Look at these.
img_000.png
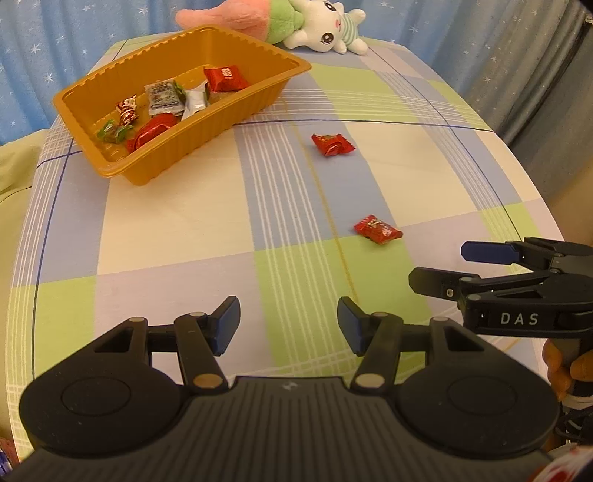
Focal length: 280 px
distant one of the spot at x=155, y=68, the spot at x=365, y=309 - The spot at x=155, y=68.
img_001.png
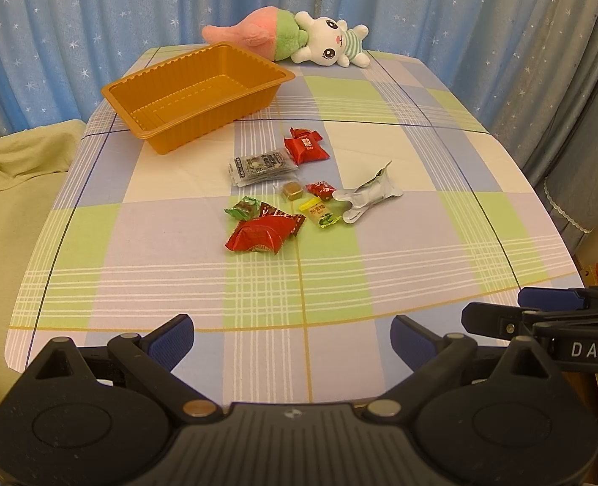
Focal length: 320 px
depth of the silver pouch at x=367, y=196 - 15.1 inches.
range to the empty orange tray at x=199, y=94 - 20.6 inches.
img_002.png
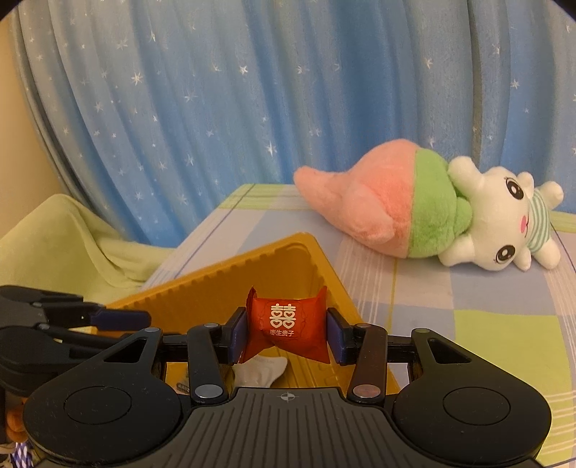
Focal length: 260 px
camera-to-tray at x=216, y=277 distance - 10.4 inches.
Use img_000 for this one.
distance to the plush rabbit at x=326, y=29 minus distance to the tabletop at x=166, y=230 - 7.4 inches.
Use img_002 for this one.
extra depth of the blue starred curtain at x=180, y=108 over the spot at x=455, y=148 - 7.5 inches.
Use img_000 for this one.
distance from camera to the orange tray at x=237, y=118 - 11.9 inches.
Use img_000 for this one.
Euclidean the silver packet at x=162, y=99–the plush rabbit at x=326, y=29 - 13.8 inches.
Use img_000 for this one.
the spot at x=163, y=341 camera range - 3.4 inches.
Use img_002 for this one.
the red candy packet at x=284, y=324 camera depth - 5.0 inches.
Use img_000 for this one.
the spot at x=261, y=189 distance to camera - 10.7 inches.
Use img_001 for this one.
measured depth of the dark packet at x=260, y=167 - 15.5 inches.
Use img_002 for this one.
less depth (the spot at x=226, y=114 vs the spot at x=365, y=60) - The spot at x=365, y=60.
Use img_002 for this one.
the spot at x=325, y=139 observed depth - 19.7 inches.
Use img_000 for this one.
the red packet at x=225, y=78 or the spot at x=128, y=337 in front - The spot at x=128, y=337.
